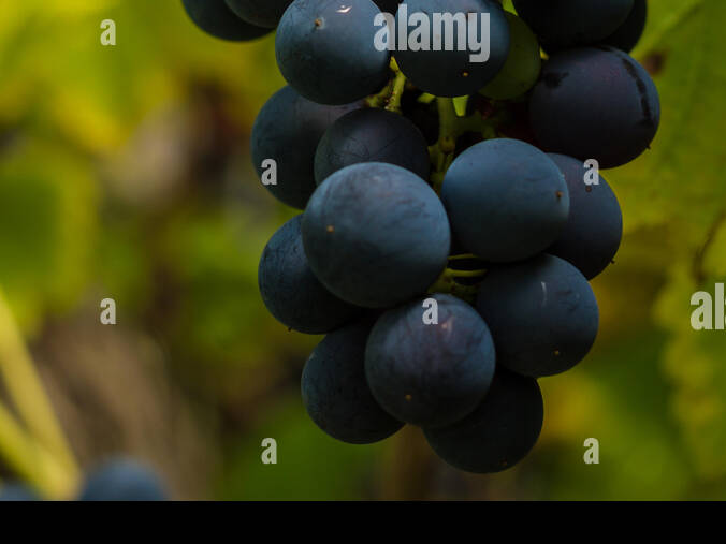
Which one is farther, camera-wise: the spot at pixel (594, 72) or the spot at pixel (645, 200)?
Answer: spot at pixel (645, 200)
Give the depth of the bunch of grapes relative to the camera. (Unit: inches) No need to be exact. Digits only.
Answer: 6
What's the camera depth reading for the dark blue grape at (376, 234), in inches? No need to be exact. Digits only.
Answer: 6
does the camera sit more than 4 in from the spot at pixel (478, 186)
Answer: Yes.
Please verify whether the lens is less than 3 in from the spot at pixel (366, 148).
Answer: No.
